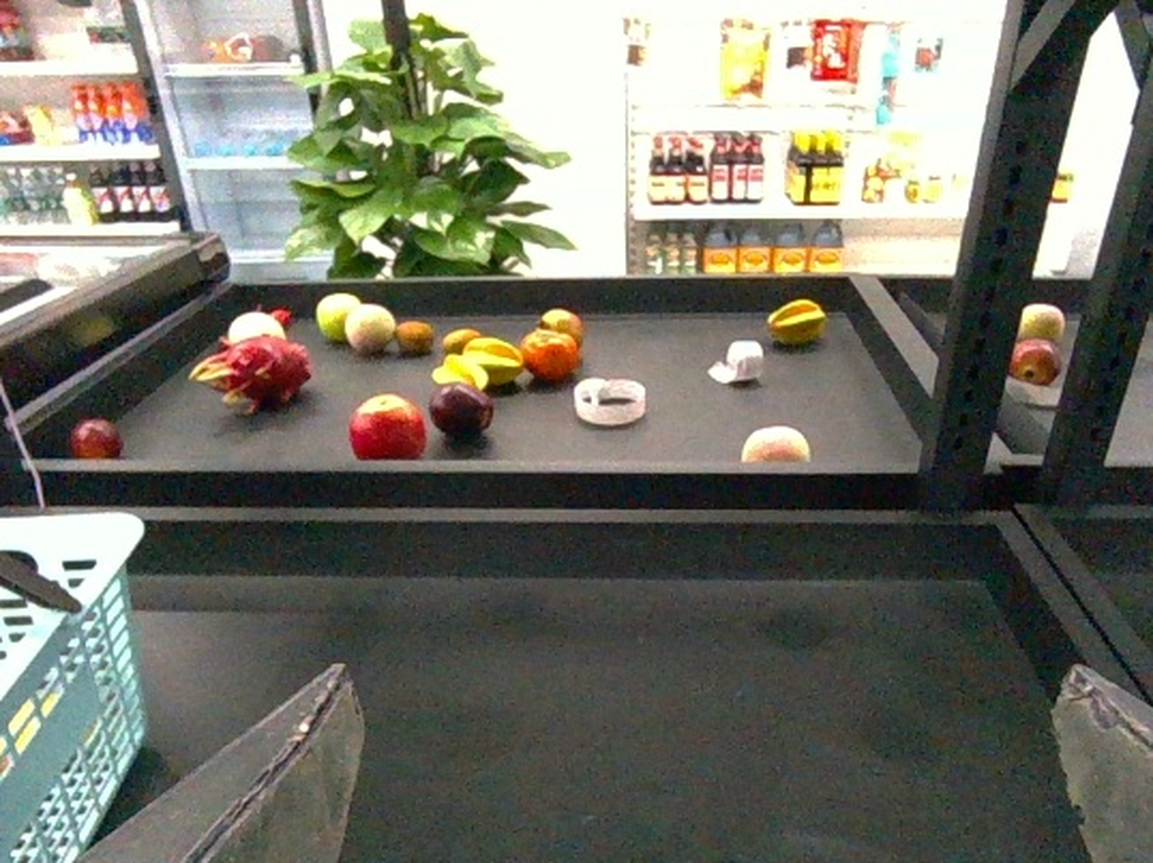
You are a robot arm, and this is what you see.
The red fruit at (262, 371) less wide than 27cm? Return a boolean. True
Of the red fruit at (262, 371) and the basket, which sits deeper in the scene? red fruit
